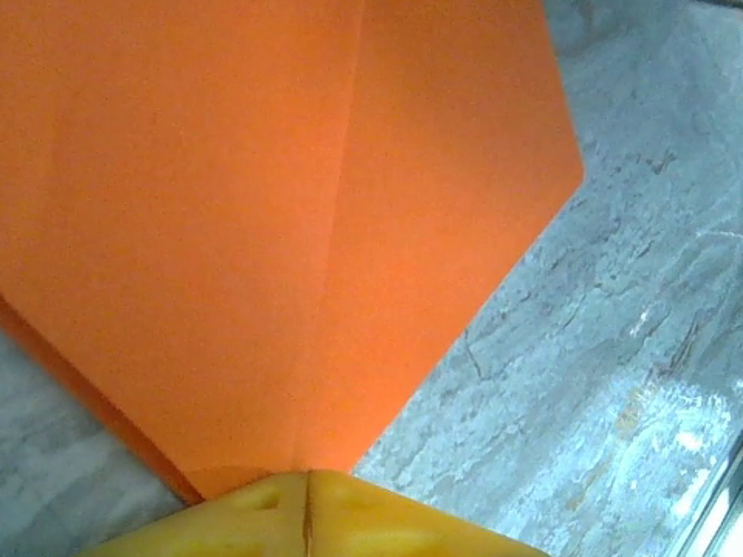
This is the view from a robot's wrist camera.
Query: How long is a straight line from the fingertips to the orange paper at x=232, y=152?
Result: 2.1 in.
